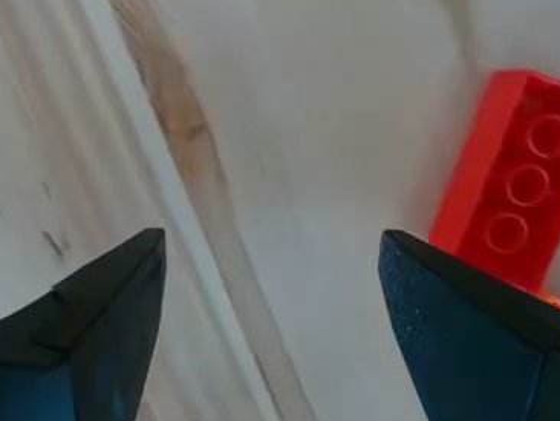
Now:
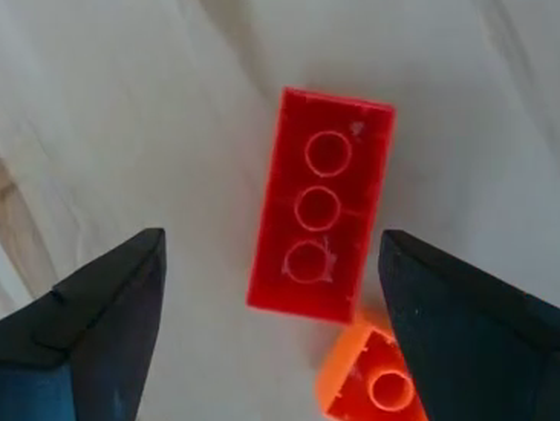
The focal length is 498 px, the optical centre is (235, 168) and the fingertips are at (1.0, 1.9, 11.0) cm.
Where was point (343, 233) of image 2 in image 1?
[543, 210]
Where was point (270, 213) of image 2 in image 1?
[487, 182]
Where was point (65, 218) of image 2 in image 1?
[253, 166]
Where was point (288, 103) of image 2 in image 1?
[528, 85]
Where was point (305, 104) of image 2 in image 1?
[542, 89]
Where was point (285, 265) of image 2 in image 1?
[486, 235]
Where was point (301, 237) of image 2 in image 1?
[506, 210]
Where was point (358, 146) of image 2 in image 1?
out of view
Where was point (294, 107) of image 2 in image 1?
[532, 90]
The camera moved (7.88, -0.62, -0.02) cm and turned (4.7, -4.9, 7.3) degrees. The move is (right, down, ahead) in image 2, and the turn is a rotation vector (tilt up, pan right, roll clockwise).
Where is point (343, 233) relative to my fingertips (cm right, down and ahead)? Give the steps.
Match in image 1: (543, 210)
Lens distortion: small
With the camera's turn undone = (543, 210) rotated by (-4.7, 4.9, -7.3) degrees = (614, 210)
Shift in x = 614 - 343 = 271 px
Pixels from centre = 614 - 235 = 379 px
Depth = (focal length * move right - pixels from centre * move ahead) / shift = (498 * 7.88 - 379 * (-0.02)) / 271 = (3924.24 - (-7.58)) / 271 = 3931.82 / 271 = 14.5 cm
Right of the camera = (x - centre x) * depth / focal length = (343 - 235) * 14.5 / 498 = 3.1 cm
Down from the camera = (y - centre y) * depth / focal length = (233 - 168) * 14.5 / 498 = 1.9 cm
From the fingertips = (right, down, depth) - fingertips = (3.1, 1.9, 14.5) - (1.0, 1.9, 11.0) = (2.1, 0.0, 3.5) cm
Would the fingertips close on that exact spot? no
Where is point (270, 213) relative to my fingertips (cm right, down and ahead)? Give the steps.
Match in image 1: (487, 182)
Lens distortion: small
With the camera's turn undone = (487, 182) rotated by (-4.7, 4.9, -7.3) degrees = (546, 188)
Shift in x = 546 - 270 = 276 px
Pixels from centre = 546 - 235 = 311 px
Depth = (focal length * move right - pixels from centre * move ahead) / shift = (498 * 7.88 - 311 * (-0.02)) / 276 = (3924.24 - (-6.22)) / 276 = 3930.46 / 276 = 14.2 cm
Right of the camera = (x - centre x) * depth / focal length = (270 - 235) * 14.2 / 498 = 1.0 cm
Down from the camera = (y - centre y) * depth / focal length = (213 - 168) * 14.2 / 498 = 1.3 cm
From the fingertips = (right, down, depth) - fingertips = (1.0, 1.3, 14.2) - (1.0, 1.9, 11.0) = (0.0, -0.6, 3.2) cm
Would the fingertips close on that exact spot? no
